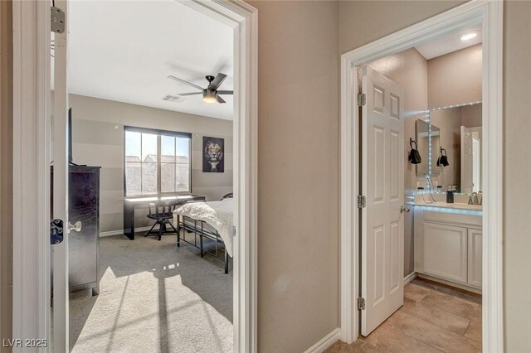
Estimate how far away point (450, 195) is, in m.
3.100
